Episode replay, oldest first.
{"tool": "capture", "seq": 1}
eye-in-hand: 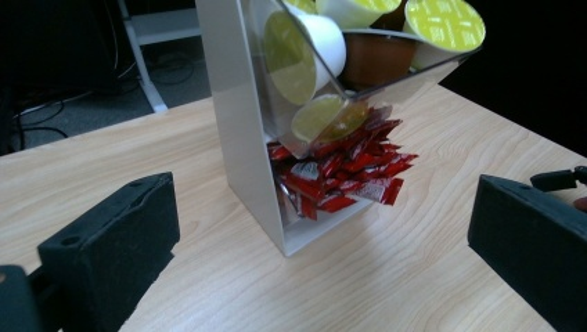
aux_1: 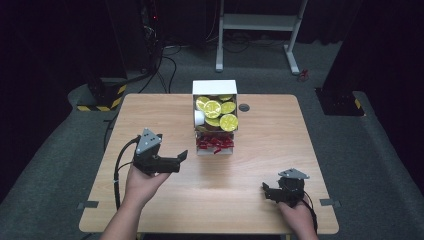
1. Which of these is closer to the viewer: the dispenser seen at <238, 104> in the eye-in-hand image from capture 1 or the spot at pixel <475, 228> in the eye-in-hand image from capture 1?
spot at pixel <475, 228> in the eye-in-hand image from capture 1
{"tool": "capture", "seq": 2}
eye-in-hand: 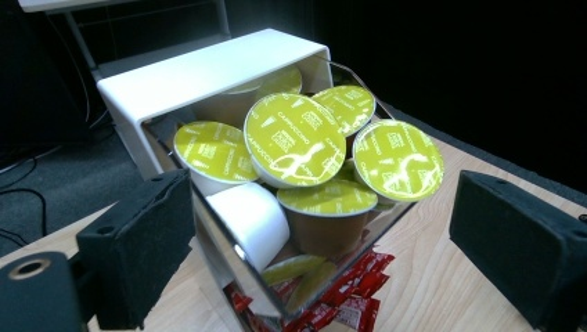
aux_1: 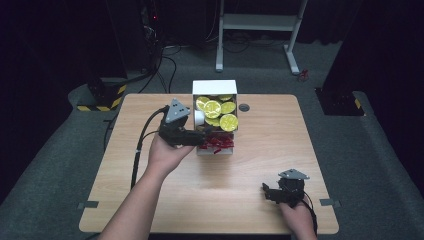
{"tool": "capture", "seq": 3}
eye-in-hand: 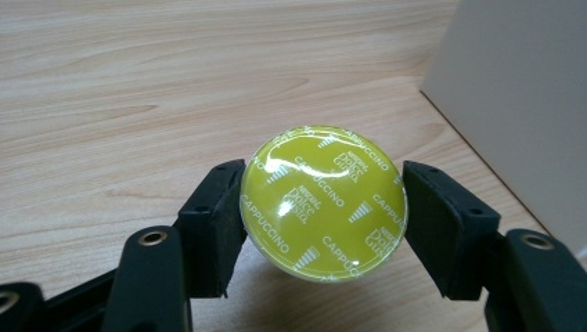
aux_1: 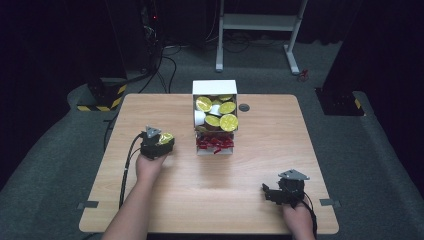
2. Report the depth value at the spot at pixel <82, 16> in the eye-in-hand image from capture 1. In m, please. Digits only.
1.232
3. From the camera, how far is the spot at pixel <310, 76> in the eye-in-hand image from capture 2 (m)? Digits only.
0.228
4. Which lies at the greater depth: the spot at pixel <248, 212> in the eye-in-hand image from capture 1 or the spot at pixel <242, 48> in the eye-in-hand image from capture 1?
spot at pixel <248, 212> in the eye-in-hand image from capture 1
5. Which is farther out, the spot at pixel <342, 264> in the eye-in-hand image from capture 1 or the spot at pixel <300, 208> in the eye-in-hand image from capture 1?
spot at pixel <342, 264> in the eye-in-hand image from capture 1
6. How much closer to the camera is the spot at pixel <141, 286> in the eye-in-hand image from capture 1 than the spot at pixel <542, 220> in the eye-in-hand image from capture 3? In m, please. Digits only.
0.075
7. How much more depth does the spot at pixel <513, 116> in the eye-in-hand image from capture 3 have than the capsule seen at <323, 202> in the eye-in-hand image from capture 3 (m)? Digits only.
0.061
